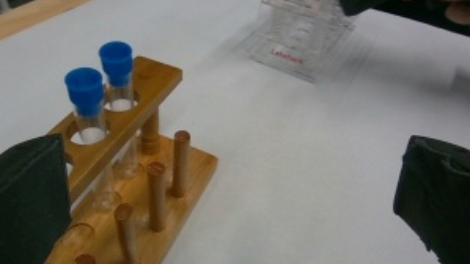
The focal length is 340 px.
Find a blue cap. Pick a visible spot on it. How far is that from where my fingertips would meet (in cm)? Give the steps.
Where the fingertips would meet: at (231, 155), depth ≈ 11.2 cm
Blue cap: at (115, 52), depth ≈ 17.0 cm
Forward = object depth − fingertip depth = 17.0 − 11.2 = 5.8 cm
Right of the fingertips ≈ -5.2 cm
Down from the fingertips ≈ -4.8 cm
Total distance = √(forward² + right² + down²) = √(5.8² + (-5.2)² + (-4.8)²) = 9.1 cm
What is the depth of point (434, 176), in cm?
7.4
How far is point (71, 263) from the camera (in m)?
0.198
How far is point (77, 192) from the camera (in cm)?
15.8
